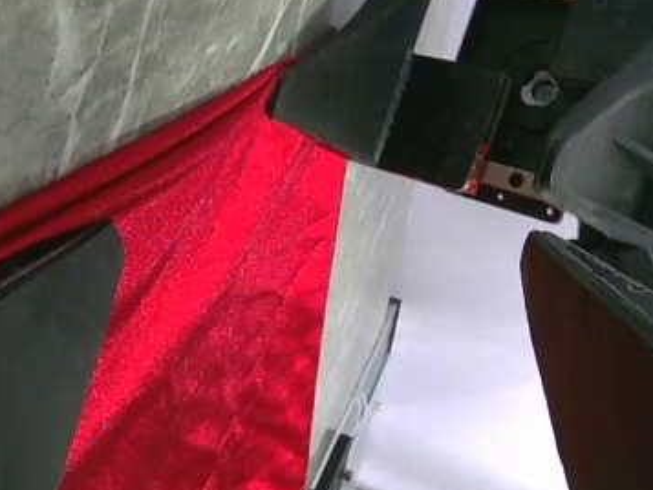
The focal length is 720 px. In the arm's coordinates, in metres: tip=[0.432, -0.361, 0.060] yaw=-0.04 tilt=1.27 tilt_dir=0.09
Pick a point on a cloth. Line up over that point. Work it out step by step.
Cloth: pixel (187, 463)
Where the gripper would land: (134, 195)
Gap right in the picture ≈ -0.009 m, after correcting for the viewing angle (in raw pixels, the point is right of the landing spot)
Gap up in the picture ≈ -0.117 m
Picture right, in the arm's axes = (cos(yaw), sin(yaw)) = (cos(-0.04), sin(-0.04)) = (0.999, -0.040)
Picture up, in the arm's axes = (-sin(yaw), cos(yaw)) = (0.040, 0.999)
Move = gap right × picture right + gap up × picture up = -0.009 × (0.999, -0.040) + (-0.117) × (0.040, 0.999) = (-0.014, -0.117) m
Goal = tip + move = (0.432, -0.361) + (-0.014, -0.117) = (0.418, -0.478) m
Length of the move = √((-0.014)² + (-0.117)²) = 0.118 m
Lined up to begin with (within 0.02 m)? 0.118 ≥ 0.02, so no
